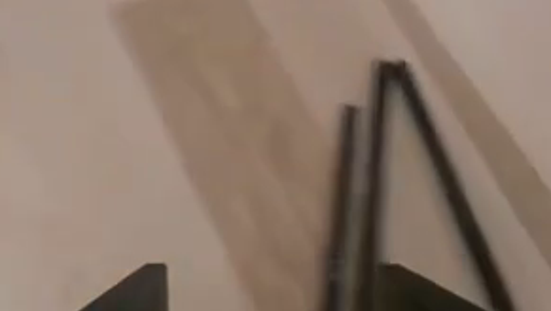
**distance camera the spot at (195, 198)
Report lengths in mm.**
About 198 millimetres.

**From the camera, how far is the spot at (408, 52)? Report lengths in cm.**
About 22.0 centimetres.

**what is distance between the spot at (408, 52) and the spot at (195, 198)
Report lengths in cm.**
About 9.0 centimetres.

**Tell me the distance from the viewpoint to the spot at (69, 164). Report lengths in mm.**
About 197 millimetres.

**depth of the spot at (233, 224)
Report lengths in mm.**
About 196 millimetres.

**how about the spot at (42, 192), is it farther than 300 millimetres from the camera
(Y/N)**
N.

